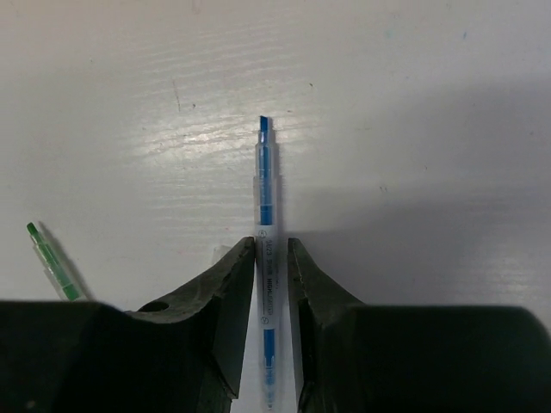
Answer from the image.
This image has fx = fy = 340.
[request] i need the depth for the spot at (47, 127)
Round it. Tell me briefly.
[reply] Depth: 16 centimetres.
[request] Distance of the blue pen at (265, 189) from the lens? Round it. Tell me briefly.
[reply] 15 centimetres.
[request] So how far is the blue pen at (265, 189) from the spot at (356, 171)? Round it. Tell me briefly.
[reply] Just about 4 centimetres.
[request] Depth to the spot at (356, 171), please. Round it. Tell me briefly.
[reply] Somewhere near 14 centimetres.
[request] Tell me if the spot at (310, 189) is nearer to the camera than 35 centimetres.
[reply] Yes.
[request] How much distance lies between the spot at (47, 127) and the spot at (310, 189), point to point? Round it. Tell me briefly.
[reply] About 13 centimetres.
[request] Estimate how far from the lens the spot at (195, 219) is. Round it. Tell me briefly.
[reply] Roughly 16 centimetres.
